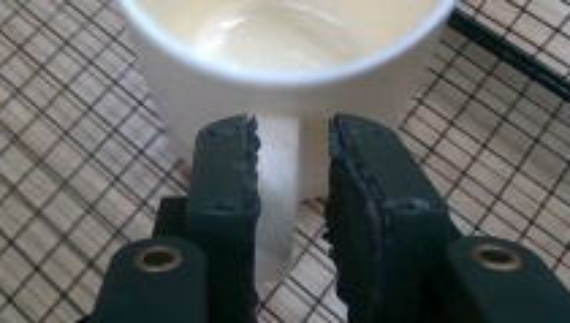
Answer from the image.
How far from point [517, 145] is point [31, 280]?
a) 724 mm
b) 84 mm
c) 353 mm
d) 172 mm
d

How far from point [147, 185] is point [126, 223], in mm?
15 mm

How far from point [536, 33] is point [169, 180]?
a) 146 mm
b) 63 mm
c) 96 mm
a

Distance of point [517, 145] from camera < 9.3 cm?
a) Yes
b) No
b

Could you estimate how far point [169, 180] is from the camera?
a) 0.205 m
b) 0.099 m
a

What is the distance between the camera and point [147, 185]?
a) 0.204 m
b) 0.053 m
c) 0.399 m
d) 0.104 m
a

